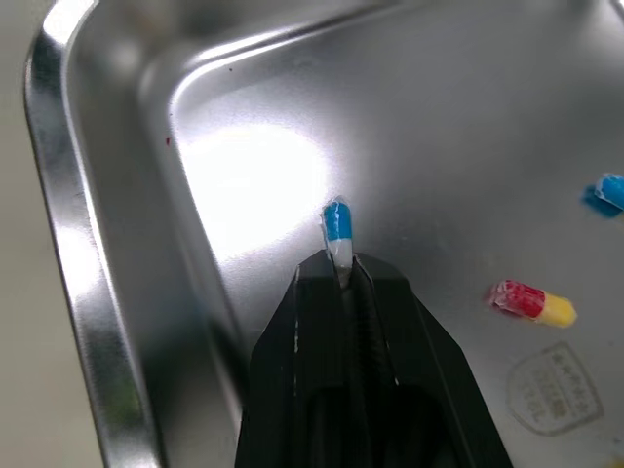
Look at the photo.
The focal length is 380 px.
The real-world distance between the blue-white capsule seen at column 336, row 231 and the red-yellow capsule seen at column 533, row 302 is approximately 2.3 in.
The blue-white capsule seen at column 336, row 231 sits 4.2 in from the camera.
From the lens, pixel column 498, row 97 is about 4.9 in away.
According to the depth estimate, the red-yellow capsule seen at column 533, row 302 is 4.1 in from the camera.
